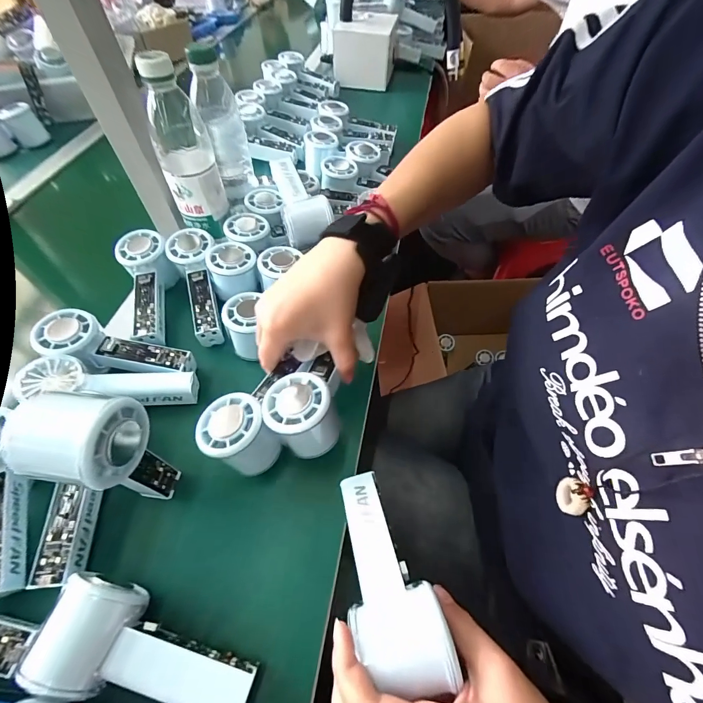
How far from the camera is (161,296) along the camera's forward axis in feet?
1.438

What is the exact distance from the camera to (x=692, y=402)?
0.174 metres

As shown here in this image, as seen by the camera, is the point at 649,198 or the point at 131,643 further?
the point at 131,643

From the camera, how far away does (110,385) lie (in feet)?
1.154

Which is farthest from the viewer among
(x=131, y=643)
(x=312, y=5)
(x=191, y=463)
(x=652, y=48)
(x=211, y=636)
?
(x=312, y=5)

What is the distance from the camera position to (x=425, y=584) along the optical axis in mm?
244

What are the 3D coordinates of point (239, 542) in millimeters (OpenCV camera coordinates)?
(-102, 174, 323)

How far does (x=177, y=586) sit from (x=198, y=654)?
6.3cm

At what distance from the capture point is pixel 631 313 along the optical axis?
20.0 cm

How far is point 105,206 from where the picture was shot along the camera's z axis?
34.51 inches

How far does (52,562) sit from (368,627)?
24.6 centimetres

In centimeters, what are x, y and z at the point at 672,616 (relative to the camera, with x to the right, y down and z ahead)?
(15.5, 12.8, 17.1)

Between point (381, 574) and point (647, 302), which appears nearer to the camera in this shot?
point (647, 302)

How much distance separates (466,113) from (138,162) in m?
0.372

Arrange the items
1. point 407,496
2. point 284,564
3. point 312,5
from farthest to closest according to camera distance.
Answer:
point 312,5
point 407,496
point 284,564

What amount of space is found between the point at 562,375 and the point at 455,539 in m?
0.237

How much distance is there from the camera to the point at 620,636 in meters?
0.196

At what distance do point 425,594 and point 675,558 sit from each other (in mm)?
141

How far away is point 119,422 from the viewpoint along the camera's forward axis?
0.760 ft

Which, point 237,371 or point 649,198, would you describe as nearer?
point 649,198

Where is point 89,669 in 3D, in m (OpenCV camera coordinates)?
(-0.172, 0.208, 0.232)

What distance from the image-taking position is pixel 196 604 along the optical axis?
0.288 meters

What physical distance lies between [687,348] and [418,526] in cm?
30.8
